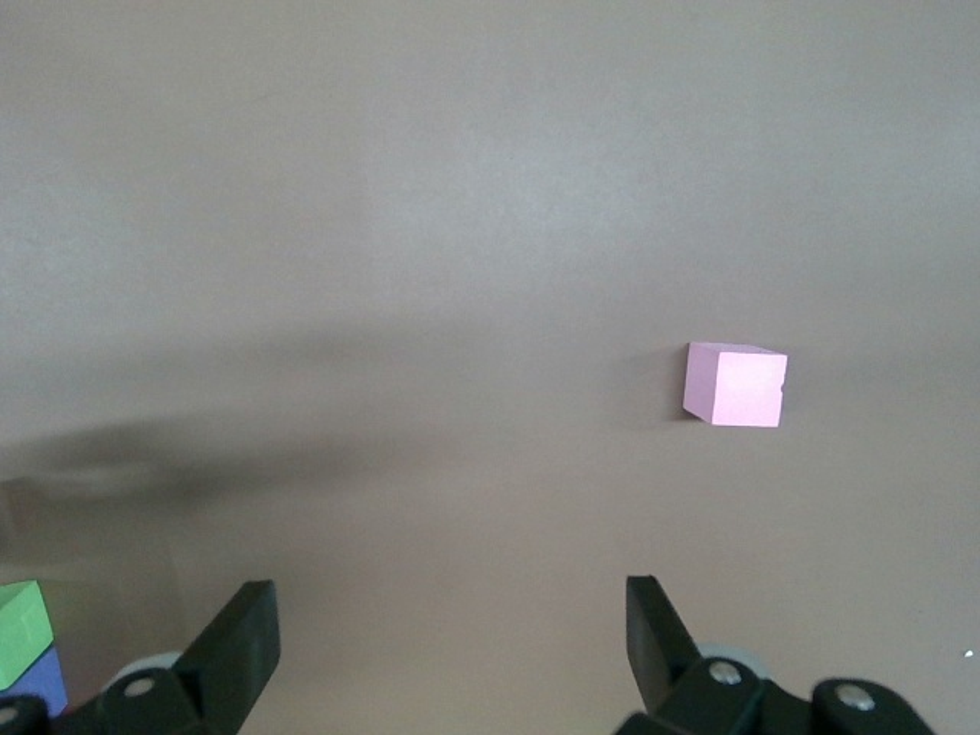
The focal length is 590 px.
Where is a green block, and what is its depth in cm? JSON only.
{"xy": [25, 627], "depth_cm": 48.4}
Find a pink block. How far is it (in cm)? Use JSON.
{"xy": [732, 389], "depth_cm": 48.9}
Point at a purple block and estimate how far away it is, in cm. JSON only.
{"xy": [42, 680], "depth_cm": 50.3}
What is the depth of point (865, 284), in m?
0.543
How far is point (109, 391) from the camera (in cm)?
48.6
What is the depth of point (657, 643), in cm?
12.0
